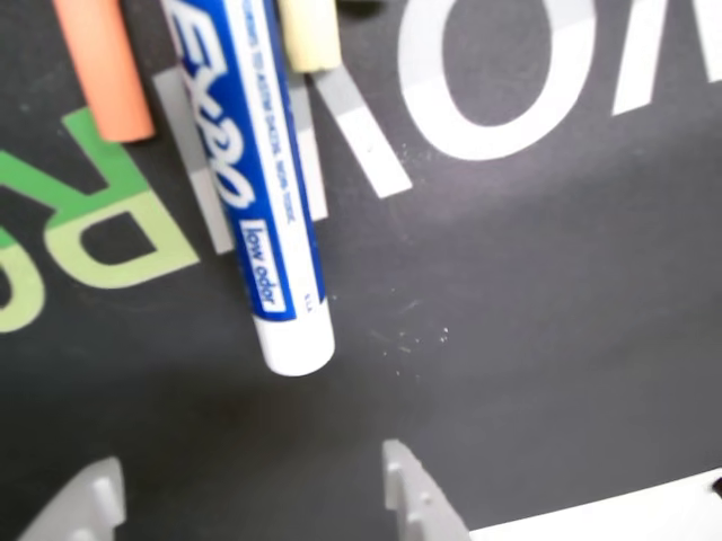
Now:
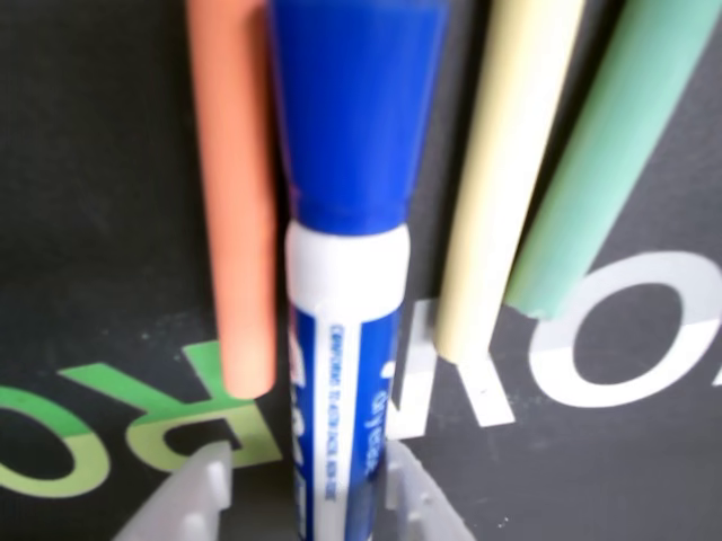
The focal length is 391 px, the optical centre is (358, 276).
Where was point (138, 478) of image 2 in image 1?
[71, 301]
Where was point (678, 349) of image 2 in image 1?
[558, 66]
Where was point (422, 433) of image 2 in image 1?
[326, 214]
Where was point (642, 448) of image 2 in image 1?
[562, 215]
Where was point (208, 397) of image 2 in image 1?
[104, 184]
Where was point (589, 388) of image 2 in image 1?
[477, 132]
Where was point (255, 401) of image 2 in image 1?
[149, 183]
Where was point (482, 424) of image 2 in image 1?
[380, 194]
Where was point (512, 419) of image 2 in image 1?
[409, 184]
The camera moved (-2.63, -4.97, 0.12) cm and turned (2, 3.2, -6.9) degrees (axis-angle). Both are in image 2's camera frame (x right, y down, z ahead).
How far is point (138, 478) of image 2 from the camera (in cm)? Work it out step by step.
Match in image 1: (71, 301)
Lens distortion: small
With the camera's turn undone = (71, 301) rotated by (-2, -3.2, 6.9) degrees = (34, 278)
Shift in y = 278 − 478 = -200 px
Pixels from centre = 278 − 276 = 2 px
Depth = (focal length × move down − pixels from centre × move ahead) / shift = (391 × (-4.97) − 2 × 0.12) / (-200) = (-1943.27 − 0.24) / (-200) = -1943.51 / (-200) = 9.7 cm
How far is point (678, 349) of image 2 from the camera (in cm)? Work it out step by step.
Match in image 1: (558, 66)
Lens distortion: small
With the camera's turn undone = (558, 66) rotated by (-2, -3.2, 6.9) degrees = (550, 112)
Shift in y = 112 − 349 = -237 px
Pixels from centre = 112 − 276 = -164 px
Depth = (focal length × move down − pixels from centre × move ahead) / shift = (391 × (-4.97) − (-164) × 0.12) / (-237) = (-1943.27 − (-19.68)) / (-237) = -1923.59 / (-237) = 8.1 cm
